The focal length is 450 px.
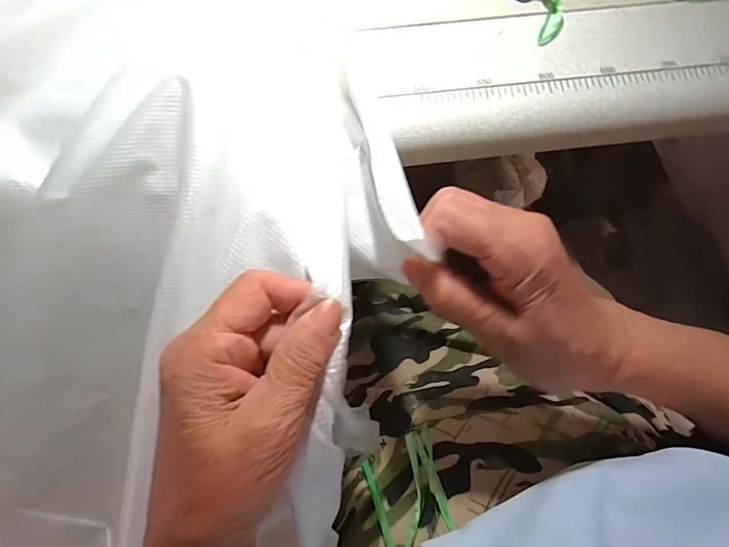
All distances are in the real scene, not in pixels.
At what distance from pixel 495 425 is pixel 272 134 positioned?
257 millimetres

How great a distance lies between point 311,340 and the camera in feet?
0.641

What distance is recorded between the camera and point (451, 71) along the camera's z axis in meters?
0.338

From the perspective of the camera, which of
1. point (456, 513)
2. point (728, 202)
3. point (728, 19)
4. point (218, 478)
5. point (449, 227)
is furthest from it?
point (728, 202)

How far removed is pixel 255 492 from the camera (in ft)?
0.572

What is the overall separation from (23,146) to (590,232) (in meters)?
0.845

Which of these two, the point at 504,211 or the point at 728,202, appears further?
the point at 728,202

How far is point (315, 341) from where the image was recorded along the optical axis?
0.196 m

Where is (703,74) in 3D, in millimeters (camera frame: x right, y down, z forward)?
(264, -155, 310)

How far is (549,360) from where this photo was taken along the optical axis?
0.668 ft

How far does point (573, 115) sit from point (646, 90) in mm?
60

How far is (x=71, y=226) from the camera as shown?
1.042 feet

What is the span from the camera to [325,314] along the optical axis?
0.662 ft

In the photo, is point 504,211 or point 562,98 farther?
point 562,98

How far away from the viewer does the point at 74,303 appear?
33.8 centimetres

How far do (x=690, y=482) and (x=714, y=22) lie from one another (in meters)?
0.353

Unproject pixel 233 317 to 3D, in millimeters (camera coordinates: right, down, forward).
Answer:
(-51, 17, 188)

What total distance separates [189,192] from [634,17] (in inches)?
14.09

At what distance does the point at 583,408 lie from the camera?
329 millimetres

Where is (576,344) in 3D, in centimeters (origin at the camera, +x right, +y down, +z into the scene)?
(10.1, 3.4, 20.2)

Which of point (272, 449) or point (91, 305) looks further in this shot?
point (91, 305)

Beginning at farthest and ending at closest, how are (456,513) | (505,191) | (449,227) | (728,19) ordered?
1. (505,191)
2. (728,19)
3. (456,513)
4. (449,227)

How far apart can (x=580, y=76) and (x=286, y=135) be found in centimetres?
22.9
